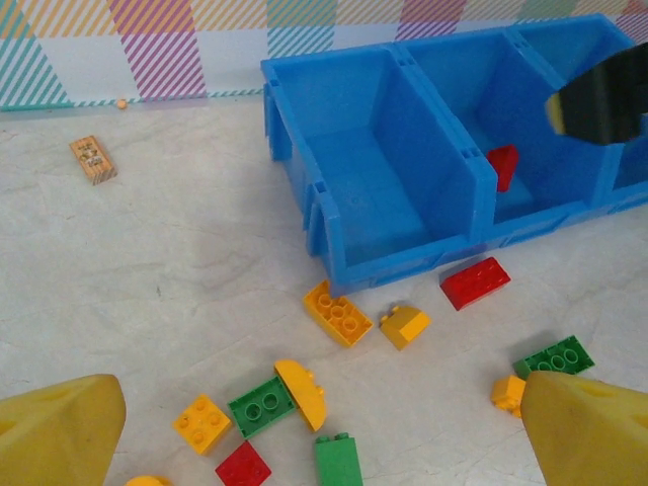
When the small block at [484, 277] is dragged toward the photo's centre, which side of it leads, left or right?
Left

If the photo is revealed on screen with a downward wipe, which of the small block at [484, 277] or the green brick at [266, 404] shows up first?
The small block

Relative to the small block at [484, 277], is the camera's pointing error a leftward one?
Yes

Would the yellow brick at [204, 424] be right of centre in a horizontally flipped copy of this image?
Yes

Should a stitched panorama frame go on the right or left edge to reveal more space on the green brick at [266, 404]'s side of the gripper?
Left

